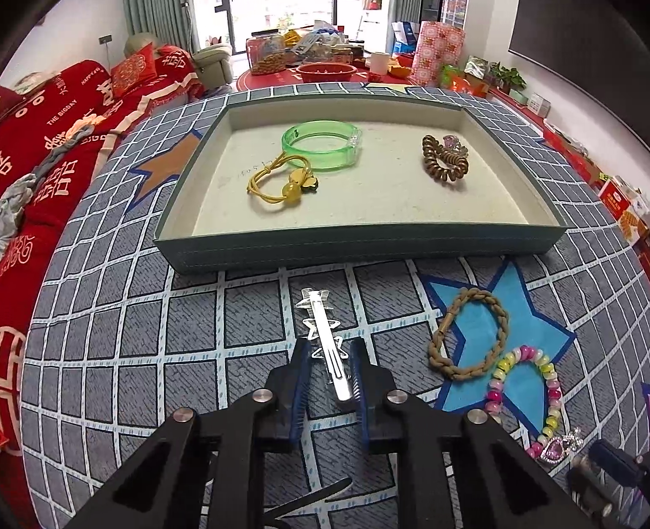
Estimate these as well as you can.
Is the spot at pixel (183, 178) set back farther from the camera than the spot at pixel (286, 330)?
Yes.
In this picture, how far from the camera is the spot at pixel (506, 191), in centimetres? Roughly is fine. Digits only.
21
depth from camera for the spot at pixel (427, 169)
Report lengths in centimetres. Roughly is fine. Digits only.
21
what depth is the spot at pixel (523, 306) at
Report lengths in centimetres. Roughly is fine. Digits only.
14
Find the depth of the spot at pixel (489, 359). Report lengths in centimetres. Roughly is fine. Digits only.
11
